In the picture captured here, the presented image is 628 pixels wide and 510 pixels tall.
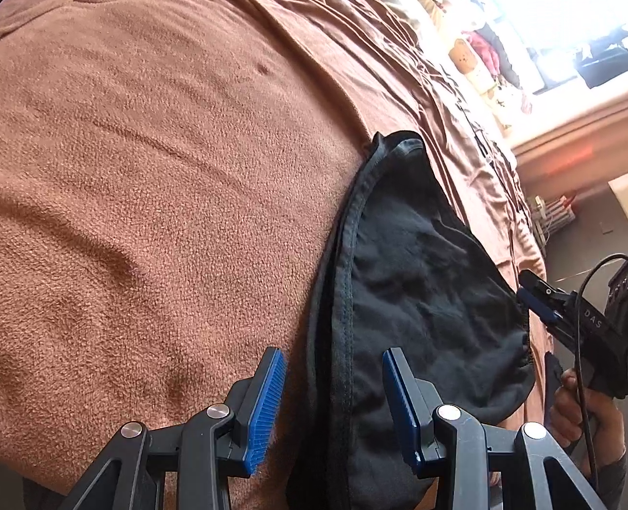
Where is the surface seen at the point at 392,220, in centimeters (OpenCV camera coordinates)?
(6.1, -2.7, 22.4)

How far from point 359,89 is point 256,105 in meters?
0.19

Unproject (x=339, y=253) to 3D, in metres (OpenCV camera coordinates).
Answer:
(0.014, -0.001, 0.167)

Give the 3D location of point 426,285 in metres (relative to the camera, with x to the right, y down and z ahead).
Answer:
(0.088, 0.023, 0.221)

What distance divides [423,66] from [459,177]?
0.36 metres

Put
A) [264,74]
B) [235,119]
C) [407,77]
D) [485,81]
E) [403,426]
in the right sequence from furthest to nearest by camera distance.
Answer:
[485,81] > [407,77] > [264,74] > [235,119] > [403,426]

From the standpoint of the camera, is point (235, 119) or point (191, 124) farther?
point (235, 119)

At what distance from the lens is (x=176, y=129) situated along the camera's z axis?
13.8 cm

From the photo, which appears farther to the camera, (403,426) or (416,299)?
(416,299)

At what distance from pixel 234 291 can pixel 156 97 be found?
118mm

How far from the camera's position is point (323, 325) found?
14.6 centimetres

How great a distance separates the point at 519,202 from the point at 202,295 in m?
1.03

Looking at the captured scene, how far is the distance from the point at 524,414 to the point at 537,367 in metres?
0.16

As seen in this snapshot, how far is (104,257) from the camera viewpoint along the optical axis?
92mm

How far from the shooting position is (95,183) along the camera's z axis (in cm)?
9.7

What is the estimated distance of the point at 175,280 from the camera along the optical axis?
111 mm

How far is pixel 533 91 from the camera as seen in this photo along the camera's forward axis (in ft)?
5.80

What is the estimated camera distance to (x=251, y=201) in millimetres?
155

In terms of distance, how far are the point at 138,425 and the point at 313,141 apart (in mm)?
205

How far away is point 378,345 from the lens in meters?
0.16

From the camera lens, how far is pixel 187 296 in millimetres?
113

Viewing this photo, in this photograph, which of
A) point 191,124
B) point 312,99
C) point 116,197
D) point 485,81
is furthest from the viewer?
point 485,81

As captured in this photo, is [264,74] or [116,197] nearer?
[116,197]
